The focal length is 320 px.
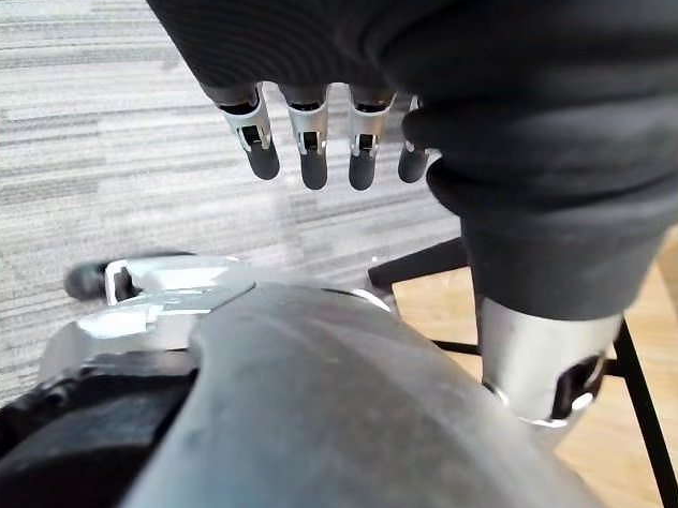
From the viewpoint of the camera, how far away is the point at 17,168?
54.8cm

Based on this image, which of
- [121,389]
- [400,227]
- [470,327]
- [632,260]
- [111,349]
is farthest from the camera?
[400,227]

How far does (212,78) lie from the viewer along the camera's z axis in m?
0.09

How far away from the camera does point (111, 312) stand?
0.16 metres

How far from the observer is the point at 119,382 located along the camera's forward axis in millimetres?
87

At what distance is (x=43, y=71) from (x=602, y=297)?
2.764 ft

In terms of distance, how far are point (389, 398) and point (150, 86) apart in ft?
2.46

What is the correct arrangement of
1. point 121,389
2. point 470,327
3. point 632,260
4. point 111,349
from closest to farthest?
point 632,260
point 121,389
point 111,349
point 470,327

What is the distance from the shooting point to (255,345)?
9.8 cm

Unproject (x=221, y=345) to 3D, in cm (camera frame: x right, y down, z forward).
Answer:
(-3.6, 2.9, 10.1)

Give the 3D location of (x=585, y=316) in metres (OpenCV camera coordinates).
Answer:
(0.049, 0.013, 0.063)

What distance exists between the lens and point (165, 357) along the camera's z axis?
101 millimetres

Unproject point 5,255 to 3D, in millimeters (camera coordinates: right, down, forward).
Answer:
(-527, 3, 521)

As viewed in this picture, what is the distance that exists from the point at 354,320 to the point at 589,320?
0.07 metres

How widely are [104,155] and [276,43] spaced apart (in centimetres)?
66.1

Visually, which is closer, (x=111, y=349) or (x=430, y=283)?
(x=111, y=349)

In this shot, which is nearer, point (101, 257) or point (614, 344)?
point (614, 344)

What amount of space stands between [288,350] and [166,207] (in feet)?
1.96

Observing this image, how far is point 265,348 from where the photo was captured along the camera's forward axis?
9.5 centimetres

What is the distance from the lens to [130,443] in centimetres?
6.5

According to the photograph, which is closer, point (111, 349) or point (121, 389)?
point (121, 389)

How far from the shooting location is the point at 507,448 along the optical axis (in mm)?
68

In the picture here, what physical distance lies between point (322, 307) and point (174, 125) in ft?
2.10
